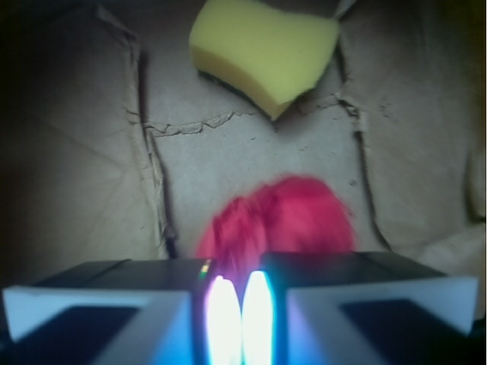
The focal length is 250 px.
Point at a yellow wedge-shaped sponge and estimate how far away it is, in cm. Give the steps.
Location: (271, 52)
Edges: (190, 42), (322, 74)
Apparent span = sqrt((322 - 190)^2 + (74 - 42)^2) = 136 px
Actual span: about 5.3 cm
Distance from the camera = focal length * actual span / apparent span = 250 * 5.3 / 136 = 9.7 cm
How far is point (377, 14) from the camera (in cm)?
12.2
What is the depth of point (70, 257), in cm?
10.9
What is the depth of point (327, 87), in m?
0.124
